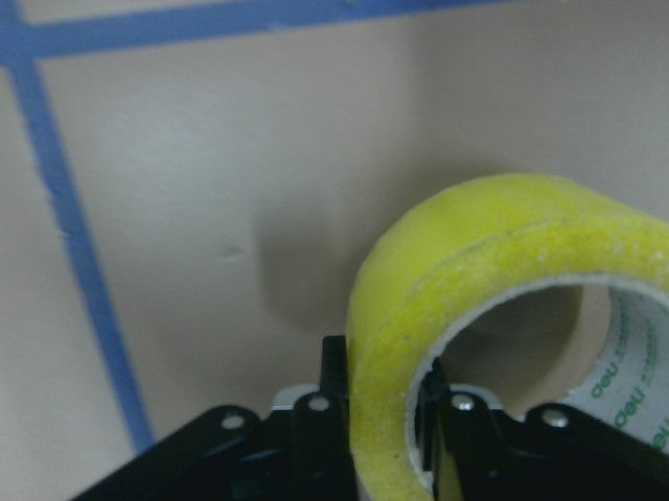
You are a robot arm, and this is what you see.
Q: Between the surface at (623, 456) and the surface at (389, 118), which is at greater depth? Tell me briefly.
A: The surface at (389, 118).
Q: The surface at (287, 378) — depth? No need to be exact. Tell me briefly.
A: The surface at (287, 378) sits about 20 centimeters away.
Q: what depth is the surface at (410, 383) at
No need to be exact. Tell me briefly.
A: 12 centimeters from the camera.
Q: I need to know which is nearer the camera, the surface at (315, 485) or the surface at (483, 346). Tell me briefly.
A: Pretty sure it's the surface at (315, 485).
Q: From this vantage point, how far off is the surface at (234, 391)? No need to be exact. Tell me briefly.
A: It's 20 centimeters away.
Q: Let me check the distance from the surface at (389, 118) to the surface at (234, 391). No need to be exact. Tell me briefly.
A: About 12 centimeters apart.
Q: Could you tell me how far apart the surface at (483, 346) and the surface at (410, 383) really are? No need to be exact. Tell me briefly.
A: I'd say 8 centimeters.
